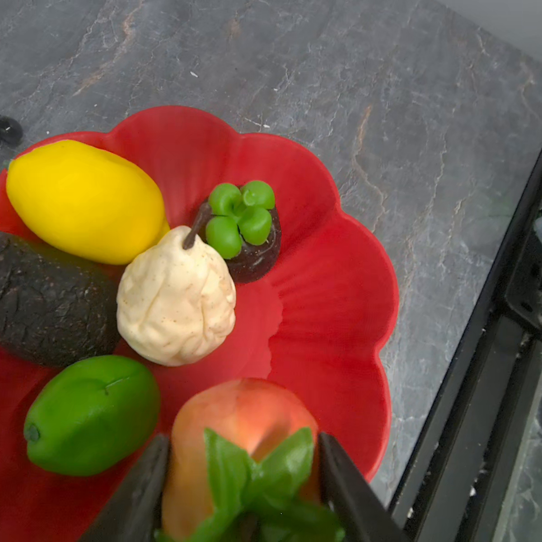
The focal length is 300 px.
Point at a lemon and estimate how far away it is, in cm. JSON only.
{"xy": [83, 202], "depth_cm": 15.9}
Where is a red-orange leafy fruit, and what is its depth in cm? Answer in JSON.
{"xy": [237, 407], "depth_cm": 8.9}
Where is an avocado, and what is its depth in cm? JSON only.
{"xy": [34, 301], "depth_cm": 14.6}
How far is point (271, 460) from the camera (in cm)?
7.8
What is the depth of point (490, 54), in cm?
37.7
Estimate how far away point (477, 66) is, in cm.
36.5
